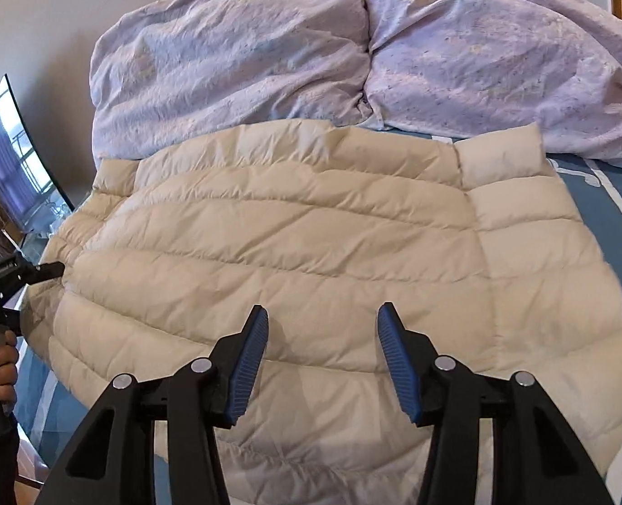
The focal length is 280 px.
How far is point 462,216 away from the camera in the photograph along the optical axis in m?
0.17

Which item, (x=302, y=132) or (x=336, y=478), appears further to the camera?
(x=302, y=132)

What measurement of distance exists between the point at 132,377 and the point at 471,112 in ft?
1.36

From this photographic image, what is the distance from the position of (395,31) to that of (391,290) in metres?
0.35

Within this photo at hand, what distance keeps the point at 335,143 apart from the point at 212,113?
305mm

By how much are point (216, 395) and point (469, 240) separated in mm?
158

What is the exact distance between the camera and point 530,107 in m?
0.25

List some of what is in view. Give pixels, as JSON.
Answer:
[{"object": "window", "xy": [12, 150]}]

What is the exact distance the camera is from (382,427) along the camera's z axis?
0.305 feet

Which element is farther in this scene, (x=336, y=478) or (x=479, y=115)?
(x=479, y=115)

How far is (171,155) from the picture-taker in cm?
24.3

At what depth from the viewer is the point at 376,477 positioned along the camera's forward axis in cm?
8.6

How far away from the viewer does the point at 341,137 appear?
0.19 metres

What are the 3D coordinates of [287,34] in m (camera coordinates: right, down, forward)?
(-0.037, -0.301, 0.300)

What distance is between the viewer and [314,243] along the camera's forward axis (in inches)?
5.95

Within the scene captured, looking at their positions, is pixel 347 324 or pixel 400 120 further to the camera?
pixel 400 120

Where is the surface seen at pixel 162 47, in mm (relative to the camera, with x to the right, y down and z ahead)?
(-268, -355, 339)

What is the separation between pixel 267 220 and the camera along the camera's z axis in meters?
0.16
